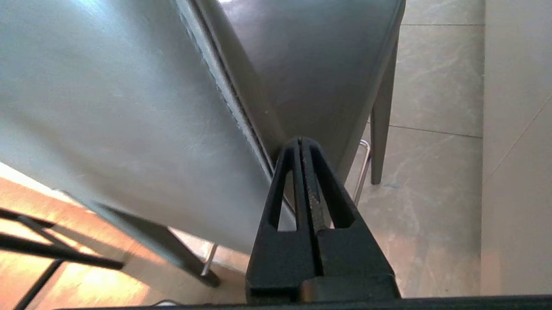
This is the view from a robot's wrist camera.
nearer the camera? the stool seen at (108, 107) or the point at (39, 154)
stool seen at (108, 107)
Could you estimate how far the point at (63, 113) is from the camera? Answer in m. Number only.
0.145
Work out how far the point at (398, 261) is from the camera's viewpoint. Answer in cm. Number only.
69.6
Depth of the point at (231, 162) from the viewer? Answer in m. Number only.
0.132
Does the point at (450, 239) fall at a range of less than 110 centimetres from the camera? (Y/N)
Y
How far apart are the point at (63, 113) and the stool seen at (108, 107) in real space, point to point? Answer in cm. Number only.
4.1
